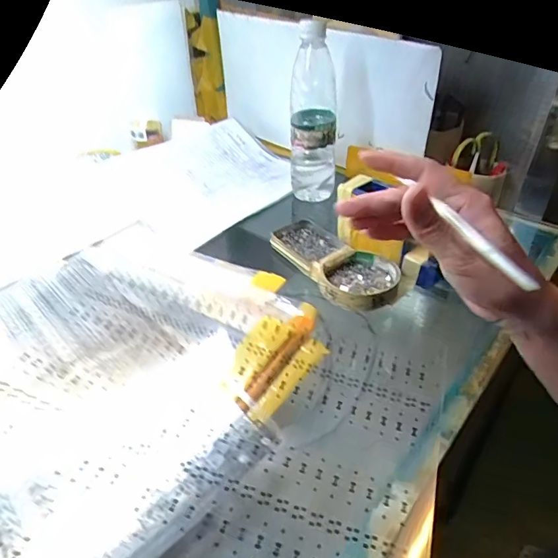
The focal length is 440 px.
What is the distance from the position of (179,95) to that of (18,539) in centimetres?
74.6

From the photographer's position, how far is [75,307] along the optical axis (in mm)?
420

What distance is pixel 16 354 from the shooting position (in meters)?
0.377

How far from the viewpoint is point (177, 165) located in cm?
70.6

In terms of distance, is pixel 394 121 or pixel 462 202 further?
pixel 394 121

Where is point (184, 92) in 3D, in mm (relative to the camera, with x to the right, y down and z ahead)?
(-175, -345, 819)

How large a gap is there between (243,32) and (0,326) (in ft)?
1.934

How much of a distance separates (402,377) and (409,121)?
444mm

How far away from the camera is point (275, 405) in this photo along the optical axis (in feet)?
1.064

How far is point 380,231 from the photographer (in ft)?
1.136

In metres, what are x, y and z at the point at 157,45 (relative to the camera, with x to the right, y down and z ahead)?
(-0.216, -0.414, 0.784)

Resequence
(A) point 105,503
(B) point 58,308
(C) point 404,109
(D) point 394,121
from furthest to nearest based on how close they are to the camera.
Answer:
(D) point 394,121 → (C) point 404,109 → (B) point 58,308 → (A) point 105,503

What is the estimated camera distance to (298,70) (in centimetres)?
58.7

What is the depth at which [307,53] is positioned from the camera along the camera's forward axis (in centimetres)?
55.7

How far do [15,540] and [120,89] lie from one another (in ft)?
2.566

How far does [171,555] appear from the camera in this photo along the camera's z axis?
0.245 meters

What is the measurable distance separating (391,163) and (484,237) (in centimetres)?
7.4

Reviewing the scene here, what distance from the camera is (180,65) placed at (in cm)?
79.8

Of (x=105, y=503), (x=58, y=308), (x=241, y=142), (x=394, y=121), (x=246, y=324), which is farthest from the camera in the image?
(x=241, y=142)

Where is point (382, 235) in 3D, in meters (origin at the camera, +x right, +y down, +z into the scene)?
(0.082, -0.035, 0.349)

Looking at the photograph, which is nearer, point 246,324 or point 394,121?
point 246,324

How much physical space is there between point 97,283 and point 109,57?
1.865 ft

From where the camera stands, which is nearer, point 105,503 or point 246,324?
point 105,503
